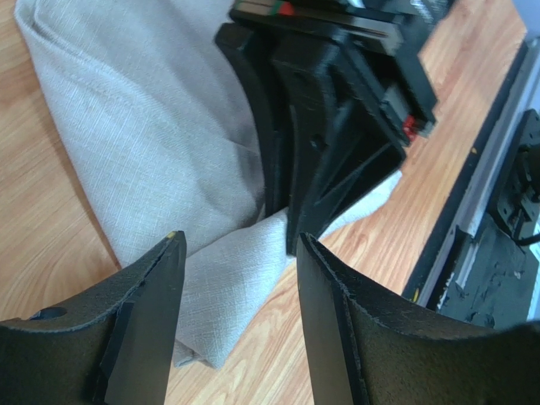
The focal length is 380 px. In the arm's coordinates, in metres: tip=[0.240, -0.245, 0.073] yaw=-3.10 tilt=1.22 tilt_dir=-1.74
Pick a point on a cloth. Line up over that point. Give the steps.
Cloth: at (146, 102)
Going straight down, the gripper lands at: (180, 261)
Error right in the image ≈ -0.028 m
Error up in the image ≈ 0.082 m
Image right, in the arm's axes = (cos(yaw), sin(yaw)) = (cos(-3.10), sin(-3.10)) = (-0.999, -0.042)
Image up, in the arm's axes = (-sin(yaw), cos(yaw)) = (0.042, -0.999)
Move = error right × image right + error up × image up = -0.028 × (-0.999, -0.042) + 0.082 × (0.042, -0.999) = (0.031, -0.081) m
Goal = tip + move = (0.240, -0.245) + (0.031, -0.081) = (0.271, -0.326) m
Length of the move = √(0.031² + (-0.081)²) = 0.087 m
Lined up already (within 0.02 m)? 0.087 ≥ 0.02, so no
